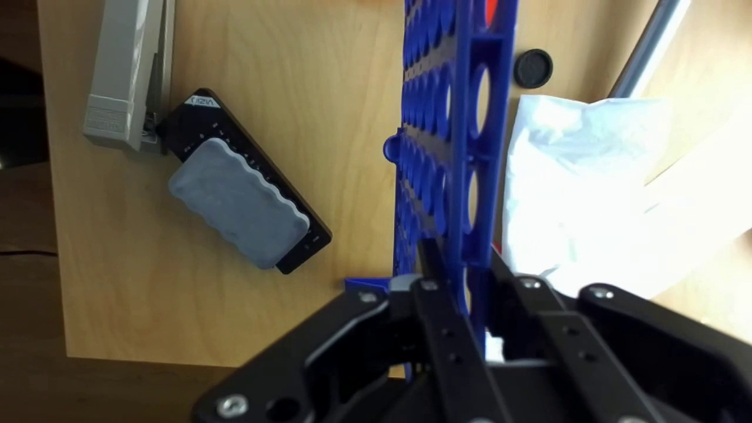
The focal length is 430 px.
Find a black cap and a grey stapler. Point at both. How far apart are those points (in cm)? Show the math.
Black cap: pixel (534, 69), depth ≈ 34.7 cm
Grey stapler: pixel (120, 74), depth ≈ 30.1 cm
Difference across the image ≈ 30.5 cm
Depth difference = 34.7 − 30.1 = 4.6 cm
Straight-line distance = √(difference across the image² + depth difference²) = √(30.5² + 4.6²) = 30.8 cm
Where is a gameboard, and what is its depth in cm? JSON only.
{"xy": [484, 141], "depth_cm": 12.7}
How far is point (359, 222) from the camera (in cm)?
39.1
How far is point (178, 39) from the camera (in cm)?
34.3
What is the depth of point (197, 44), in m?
0.345
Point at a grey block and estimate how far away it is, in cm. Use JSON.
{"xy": [241, 202], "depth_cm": 33.5}
